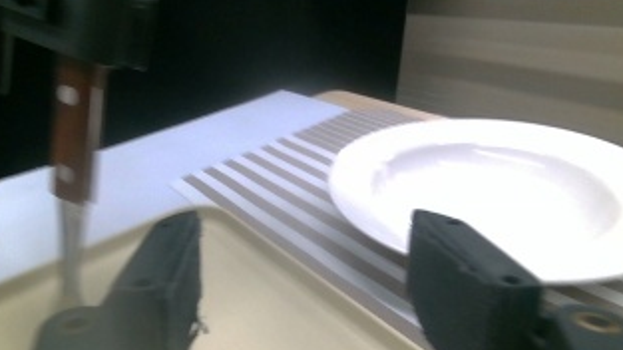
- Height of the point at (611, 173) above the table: 3cm
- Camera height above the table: 18cm
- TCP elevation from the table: 12cm
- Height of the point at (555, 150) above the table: 3cm
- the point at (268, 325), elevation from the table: 0cm
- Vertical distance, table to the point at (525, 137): 4cm
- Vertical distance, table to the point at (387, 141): 3cm
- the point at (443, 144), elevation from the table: 3cm
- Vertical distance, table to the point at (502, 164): 2cm
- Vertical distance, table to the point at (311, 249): 0cm
